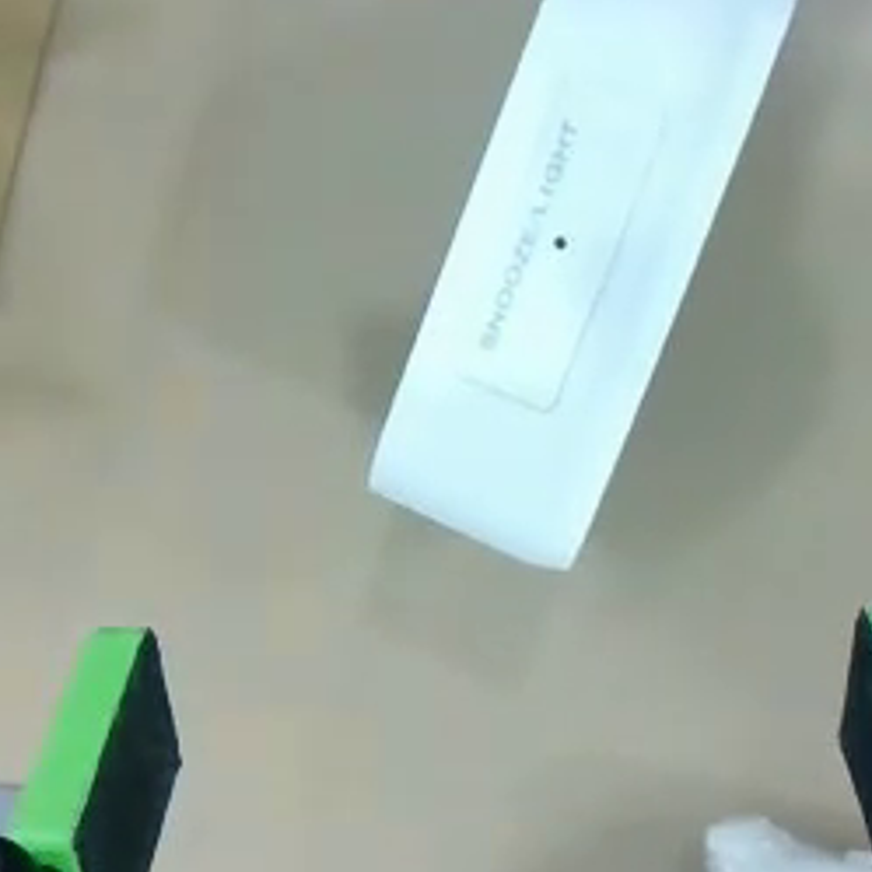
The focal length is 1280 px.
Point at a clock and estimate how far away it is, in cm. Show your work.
Location: (586, 239)
Opposite edges: (470, 195), (689, 279)
Size in pixels = √((689 - 470)² + (279 - 195)²) = 235 px
Physical size ≈ 4.6 cm
Depth = focal length × physical size / size in pixels = 1280 × 4.6 / 235 = 25.1 cm
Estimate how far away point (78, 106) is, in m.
0.33
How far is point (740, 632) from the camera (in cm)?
32.9
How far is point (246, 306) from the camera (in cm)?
33.5
